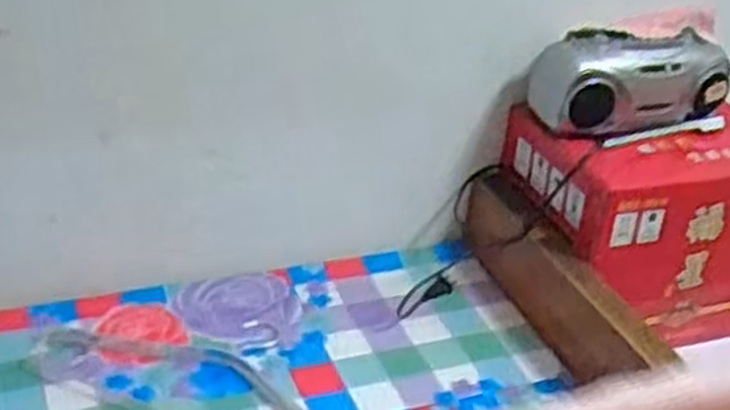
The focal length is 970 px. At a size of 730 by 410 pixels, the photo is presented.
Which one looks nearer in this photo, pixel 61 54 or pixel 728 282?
pixel 61 54

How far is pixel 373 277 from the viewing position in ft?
4.286

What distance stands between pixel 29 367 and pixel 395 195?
1.649ft

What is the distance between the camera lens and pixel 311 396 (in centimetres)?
110.6

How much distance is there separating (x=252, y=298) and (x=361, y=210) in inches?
7.28

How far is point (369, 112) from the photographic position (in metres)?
1.252

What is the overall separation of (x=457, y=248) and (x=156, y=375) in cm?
44.8

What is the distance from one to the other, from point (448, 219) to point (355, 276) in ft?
0.500

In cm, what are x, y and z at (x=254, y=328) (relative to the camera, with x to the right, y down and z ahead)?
(-13.5, 15.2, 119.0)

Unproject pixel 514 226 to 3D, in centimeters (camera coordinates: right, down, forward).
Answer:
(19.6, 2.8, 126.9)

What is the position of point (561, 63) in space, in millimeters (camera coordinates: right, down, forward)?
(244, -175, 1205)

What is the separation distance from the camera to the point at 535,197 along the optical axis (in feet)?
4.108

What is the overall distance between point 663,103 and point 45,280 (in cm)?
80.2

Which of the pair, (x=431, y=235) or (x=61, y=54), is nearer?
(x=61, y=54)

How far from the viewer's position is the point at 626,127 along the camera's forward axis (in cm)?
122.6

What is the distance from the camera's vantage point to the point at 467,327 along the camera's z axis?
1232 mm

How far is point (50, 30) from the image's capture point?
3.487ft

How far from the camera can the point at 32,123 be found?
1.097 m

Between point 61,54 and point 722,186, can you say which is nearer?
point 61,54

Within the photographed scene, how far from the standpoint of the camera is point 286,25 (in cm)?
117.1

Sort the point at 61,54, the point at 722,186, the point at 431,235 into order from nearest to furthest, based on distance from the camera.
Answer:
the point at 61,54 < the point at 722,186 < the point at 431,235

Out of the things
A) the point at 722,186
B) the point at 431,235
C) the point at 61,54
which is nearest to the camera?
the point at 61,54

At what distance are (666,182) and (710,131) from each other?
0.160m
